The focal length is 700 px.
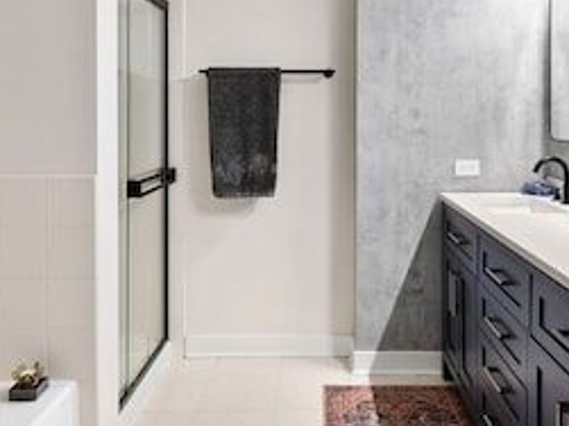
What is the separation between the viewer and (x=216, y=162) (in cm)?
363

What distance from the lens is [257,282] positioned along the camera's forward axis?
3.82 m

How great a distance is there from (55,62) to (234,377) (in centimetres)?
200

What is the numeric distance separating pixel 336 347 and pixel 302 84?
1412mm

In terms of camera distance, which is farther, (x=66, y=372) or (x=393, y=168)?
(x=393, y=168)

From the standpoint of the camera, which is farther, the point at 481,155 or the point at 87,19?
the point at 481,155

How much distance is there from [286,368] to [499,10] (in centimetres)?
209

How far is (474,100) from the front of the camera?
3.37m

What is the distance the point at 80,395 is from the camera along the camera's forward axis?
2200mm

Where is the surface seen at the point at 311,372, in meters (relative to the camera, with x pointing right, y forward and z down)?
(0.14, 3.62, 0.78)

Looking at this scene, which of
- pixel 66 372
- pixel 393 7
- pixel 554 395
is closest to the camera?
pixel 554 395

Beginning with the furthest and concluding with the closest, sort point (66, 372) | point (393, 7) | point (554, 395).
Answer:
point (393, 7) > point (66, 372) > point (554, 395)

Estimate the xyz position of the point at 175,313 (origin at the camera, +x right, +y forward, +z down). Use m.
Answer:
(-0.57, 3.84, 0.52)

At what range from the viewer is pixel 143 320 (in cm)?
336

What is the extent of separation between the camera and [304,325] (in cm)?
385

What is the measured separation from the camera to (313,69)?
3.66 m

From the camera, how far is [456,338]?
124 inches

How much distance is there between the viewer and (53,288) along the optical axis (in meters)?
2.16

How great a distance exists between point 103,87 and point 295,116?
1669mm

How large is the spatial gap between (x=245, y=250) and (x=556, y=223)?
5.74 feet

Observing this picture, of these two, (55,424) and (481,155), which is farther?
(481,155)

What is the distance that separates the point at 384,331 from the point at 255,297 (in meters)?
0.72

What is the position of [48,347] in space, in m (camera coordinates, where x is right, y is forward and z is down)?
(-0.70, 2.19, 0.39)
